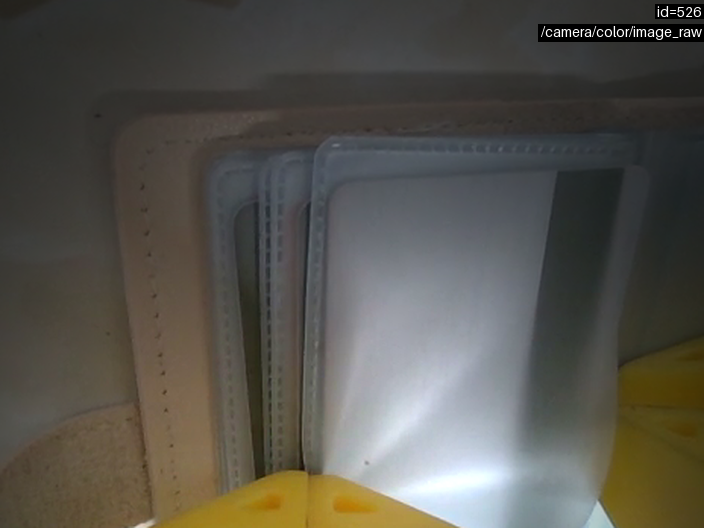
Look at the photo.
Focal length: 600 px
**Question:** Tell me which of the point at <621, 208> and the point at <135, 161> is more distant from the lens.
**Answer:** The point at <621, 208>

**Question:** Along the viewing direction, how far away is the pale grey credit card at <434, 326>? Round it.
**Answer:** 4 in

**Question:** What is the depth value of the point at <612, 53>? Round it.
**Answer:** 4 in

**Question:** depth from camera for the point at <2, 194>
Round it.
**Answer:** 3 in

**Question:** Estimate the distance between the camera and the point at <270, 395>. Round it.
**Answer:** 3 in

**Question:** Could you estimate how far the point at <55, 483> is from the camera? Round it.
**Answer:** 3 in

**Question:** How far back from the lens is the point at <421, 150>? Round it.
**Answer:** 3 in

